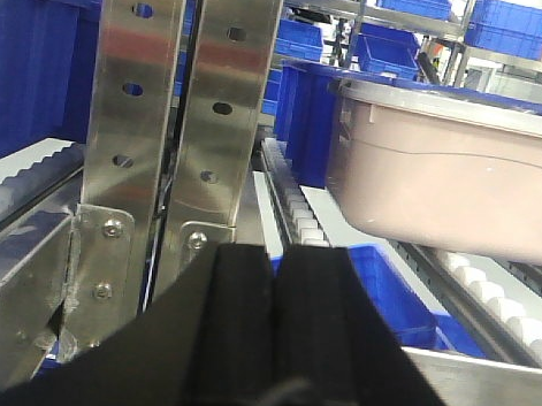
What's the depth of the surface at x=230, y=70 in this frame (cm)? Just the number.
37.0
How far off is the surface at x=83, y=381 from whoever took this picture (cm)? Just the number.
6.8
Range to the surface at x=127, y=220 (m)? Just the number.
0.391
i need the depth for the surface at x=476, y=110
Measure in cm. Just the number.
51.2
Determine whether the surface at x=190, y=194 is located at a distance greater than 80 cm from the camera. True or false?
False
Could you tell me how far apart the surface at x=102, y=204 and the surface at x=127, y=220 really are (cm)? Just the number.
2.0
